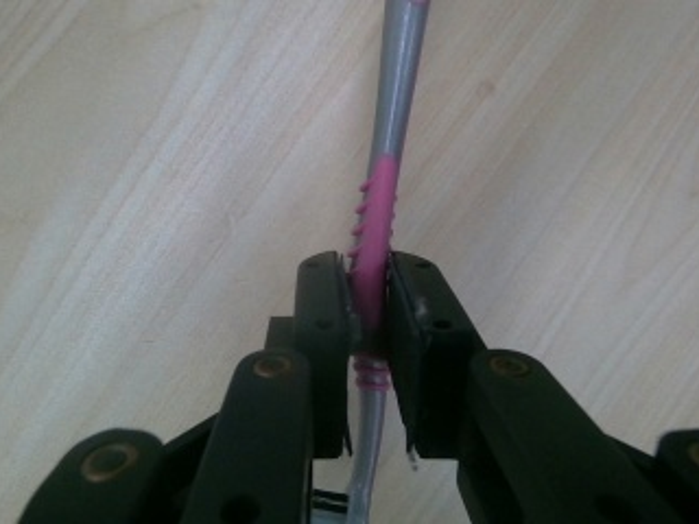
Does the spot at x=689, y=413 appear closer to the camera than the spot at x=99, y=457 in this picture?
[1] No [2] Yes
[1] No
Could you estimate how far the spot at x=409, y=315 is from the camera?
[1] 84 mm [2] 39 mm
[1] 84 mm
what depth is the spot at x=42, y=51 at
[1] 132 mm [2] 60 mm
[1] 132 mm
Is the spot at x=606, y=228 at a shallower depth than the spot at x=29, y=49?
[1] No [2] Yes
[1] No
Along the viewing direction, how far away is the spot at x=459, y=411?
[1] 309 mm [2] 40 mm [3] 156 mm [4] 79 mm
[4] 79 mm
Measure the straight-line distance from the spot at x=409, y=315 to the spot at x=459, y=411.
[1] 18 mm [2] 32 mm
[1] 18 mm
